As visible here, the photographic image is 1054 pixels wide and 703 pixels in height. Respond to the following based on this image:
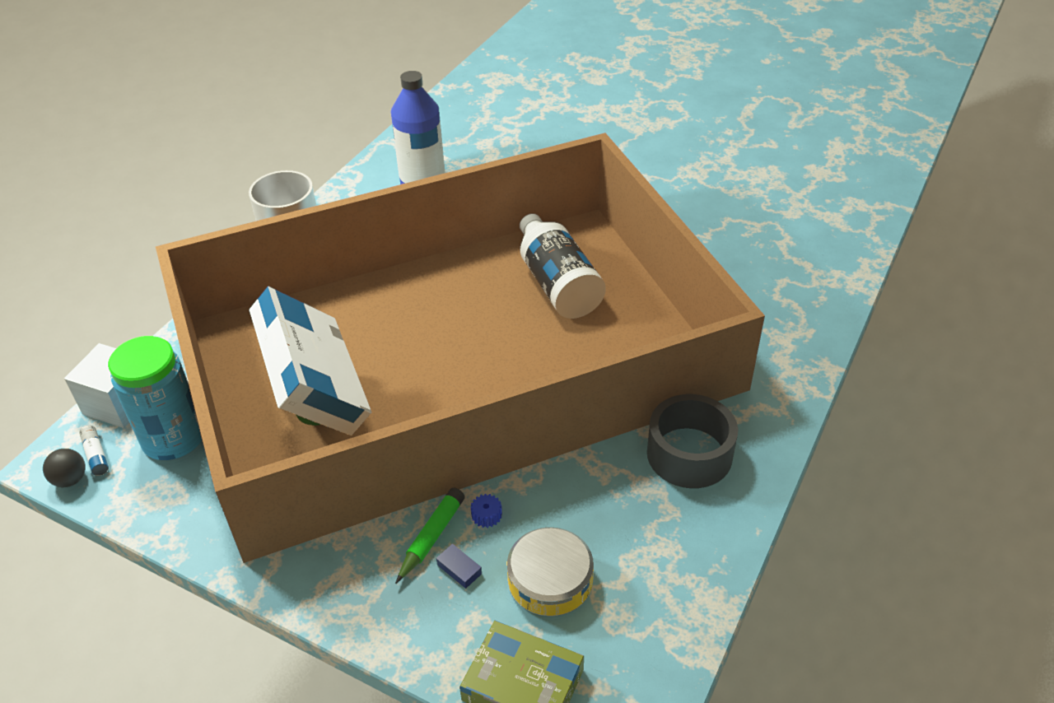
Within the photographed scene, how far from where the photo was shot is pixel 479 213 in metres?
1.354

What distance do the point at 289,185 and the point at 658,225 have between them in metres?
0.508

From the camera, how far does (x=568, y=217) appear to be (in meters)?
1.422

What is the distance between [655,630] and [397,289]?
57.9cm

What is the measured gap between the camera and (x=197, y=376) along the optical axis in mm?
1051

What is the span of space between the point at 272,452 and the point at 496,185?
1.520ft

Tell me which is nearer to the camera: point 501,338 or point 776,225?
point 501,338

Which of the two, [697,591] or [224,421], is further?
[224,421]

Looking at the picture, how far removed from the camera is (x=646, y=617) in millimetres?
975

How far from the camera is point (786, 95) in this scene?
5.410 feet

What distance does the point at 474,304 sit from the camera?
1.296 metres

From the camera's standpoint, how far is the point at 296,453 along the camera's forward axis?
1127mm

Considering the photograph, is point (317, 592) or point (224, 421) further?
point (224, 421)

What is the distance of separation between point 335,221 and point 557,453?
42.1 cm

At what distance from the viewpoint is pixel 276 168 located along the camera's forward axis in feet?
8.846

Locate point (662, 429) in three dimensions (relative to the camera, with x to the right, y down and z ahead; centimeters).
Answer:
(15.2, 8.7, 112.5)

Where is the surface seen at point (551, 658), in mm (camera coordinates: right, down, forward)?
(22, 280, 916)
